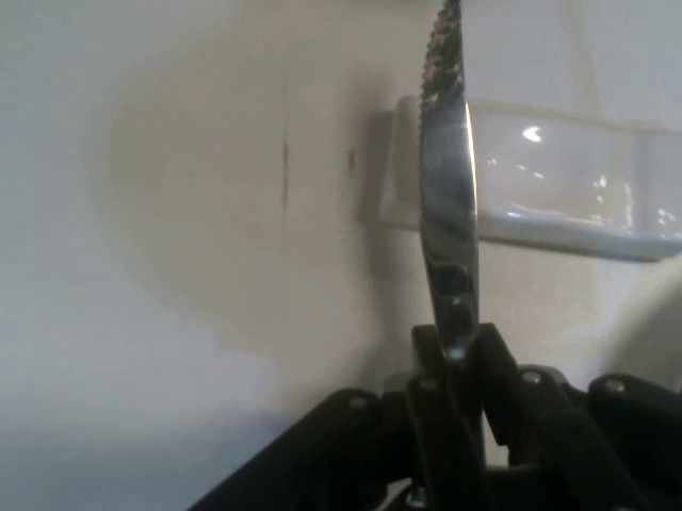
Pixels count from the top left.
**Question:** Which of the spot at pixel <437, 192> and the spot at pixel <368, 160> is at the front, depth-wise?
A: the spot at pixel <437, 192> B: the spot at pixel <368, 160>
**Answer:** A: the spot at pixel <437, 192>

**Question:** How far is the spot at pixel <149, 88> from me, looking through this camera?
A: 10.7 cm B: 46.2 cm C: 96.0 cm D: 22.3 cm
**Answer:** D: 22.3 cm

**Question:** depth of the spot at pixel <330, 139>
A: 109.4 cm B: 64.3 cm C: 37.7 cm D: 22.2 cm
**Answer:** D: 22.2 cm

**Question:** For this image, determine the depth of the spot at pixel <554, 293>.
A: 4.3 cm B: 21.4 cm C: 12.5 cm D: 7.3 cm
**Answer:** B: 21.4 cm

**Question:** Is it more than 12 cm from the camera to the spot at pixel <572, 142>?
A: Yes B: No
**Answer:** A: Yes

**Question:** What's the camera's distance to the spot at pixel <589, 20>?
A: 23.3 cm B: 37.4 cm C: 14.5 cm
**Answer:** A: 23.3 cm

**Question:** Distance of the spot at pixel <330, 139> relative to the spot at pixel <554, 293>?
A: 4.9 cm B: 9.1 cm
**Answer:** B: 9.1 cm

